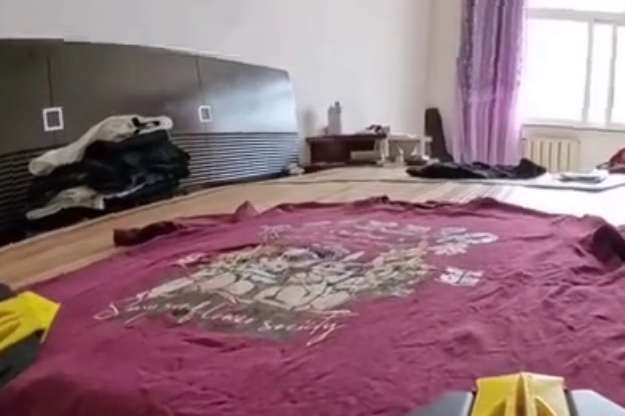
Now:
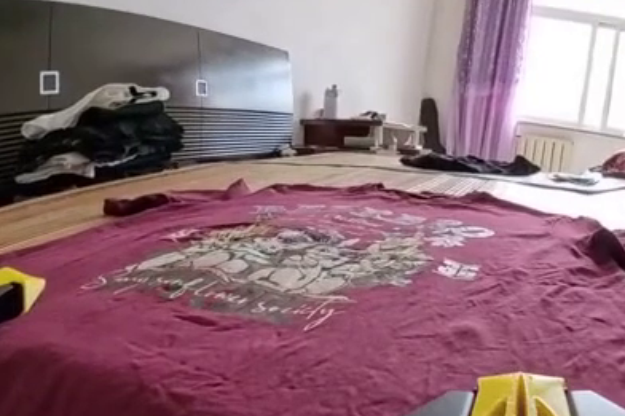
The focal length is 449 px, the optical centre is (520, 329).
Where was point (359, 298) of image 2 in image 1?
[362, 311]
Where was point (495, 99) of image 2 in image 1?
[497, 104]
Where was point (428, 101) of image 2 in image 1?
[431, 110]
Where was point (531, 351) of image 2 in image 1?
[532, 352]
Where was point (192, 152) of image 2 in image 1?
[199, 177]
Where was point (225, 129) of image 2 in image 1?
[231, 153]
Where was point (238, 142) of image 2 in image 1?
[245, 164]
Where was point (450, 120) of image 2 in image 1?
[455, 127]
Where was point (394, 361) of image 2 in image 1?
[394, 370]
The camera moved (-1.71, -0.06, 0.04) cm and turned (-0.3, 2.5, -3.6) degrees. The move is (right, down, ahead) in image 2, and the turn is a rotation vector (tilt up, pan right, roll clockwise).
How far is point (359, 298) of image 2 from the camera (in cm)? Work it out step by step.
In image 1: (362, 311)
Lens distortion: too large to triangulate
Estimated depth: about 41.8 cm
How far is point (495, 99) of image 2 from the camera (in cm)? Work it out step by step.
In image 1: (497, 104)
Lens distortion: too large to triangulate
Estimated depth: about 486.4 cm
